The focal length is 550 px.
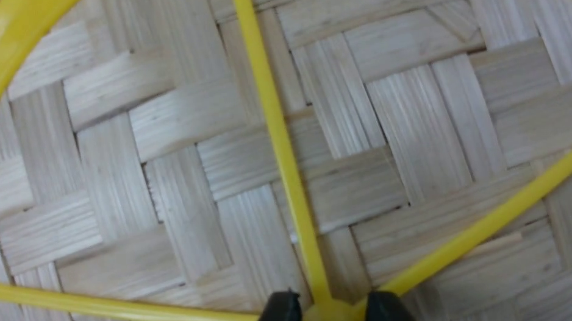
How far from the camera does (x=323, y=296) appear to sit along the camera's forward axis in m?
0.11

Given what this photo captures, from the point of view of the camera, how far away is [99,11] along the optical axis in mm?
151

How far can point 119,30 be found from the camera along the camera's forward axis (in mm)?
150

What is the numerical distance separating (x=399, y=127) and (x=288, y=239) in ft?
0.15

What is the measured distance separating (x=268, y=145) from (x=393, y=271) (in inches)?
1.74

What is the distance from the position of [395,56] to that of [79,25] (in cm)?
8.4

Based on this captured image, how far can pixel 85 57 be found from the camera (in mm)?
150

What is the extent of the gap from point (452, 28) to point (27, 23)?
11.2 cm

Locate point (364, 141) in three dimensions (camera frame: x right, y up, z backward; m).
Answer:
(0.021, 0.005, -0.144)

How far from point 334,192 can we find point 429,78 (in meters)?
0.05

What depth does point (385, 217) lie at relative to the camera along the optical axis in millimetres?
128

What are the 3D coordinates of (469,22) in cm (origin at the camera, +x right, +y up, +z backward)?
(4.9, 3.7, -14.7)

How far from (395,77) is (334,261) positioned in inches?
2.20

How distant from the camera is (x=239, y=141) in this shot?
0.461 ft

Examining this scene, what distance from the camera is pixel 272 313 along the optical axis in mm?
102

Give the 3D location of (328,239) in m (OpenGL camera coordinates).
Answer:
(0.009, -0.017, -0.118)

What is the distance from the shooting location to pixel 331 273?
0.12 meters

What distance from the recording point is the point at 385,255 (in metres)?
0.12
